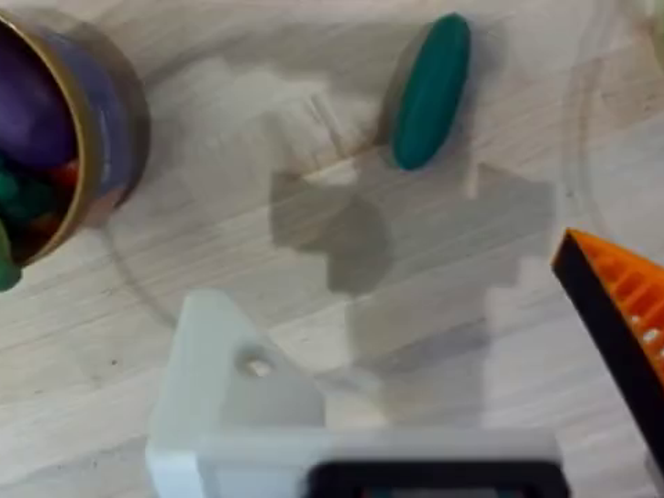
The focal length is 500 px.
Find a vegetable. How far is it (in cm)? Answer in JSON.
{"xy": [432, 90], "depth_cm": 30.2}
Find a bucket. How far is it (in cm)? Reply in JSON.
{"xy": [107, 132], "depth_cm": 28.1}
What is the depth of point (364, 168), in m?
0.34
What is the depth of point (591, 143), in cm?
33.0
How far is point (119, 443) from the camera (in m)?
0.38
